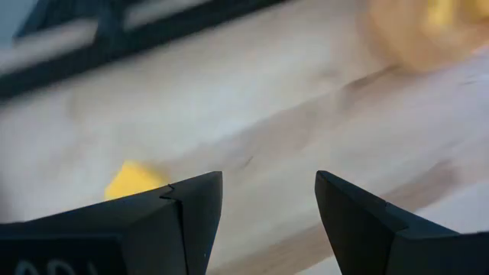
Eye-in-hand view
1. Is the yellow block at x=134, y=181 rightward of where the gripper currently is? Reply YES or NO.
NO
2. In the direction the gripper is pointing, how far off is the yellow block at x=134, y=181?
approximately 0.067 metres
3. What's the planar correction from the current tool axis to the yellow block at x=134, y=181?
0.096 metres to the left, then 0.037 metres down
